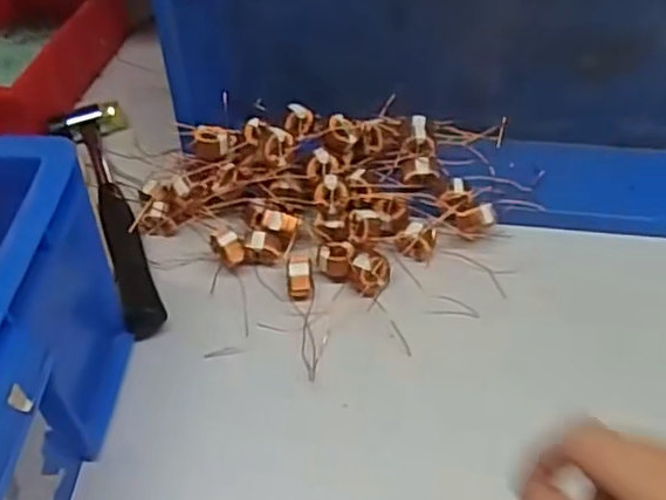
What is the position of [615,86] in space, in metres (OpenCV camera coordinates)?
(0.185, -0.107, 0.484)

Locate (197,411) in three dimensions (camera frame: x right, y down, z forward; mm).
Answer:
(-77, 91, 399)

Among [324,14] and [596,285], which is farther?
[324,14]

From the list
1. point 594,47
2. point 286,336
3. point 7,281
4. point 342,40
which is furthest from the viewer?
point 342,40

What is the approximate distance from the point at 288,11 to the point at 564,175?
0.221m

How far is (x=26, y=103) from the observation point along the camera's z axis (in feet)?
1.829

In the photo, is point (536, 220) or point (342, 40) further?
point (342, 40)

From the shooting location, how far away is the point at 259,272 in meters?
0.456

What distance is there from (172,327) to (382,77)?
0.250 m

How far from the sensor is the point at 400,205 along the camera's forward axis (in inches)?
18.73

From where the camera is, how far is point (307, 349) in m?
0.422

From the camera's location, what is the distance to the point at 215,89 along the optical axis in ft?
1.598

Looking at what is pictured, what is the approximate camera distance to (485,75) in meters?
0.493

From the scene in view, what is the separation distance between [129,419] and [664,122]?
0.394 metres

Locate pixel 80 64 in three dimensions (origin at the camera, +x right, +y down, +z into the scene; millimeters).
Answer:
(-208, -152, 587)

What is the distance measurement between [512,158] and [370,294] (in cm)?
14.3

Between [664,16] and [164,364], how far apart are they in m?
0.369

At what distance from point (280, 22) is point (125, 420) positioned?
0.945 ft

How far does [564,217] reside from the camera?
1.570 ft

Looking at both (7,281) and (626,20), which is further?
(626,20)

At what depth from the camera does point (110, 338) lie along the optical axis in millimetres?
418

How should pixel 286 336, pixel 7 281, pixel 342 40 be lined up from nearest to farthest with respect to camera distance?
1. pixel 7 281
2. pixel 286 336
3. pixel 342 40

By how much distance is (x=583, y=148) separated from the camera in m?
0.511
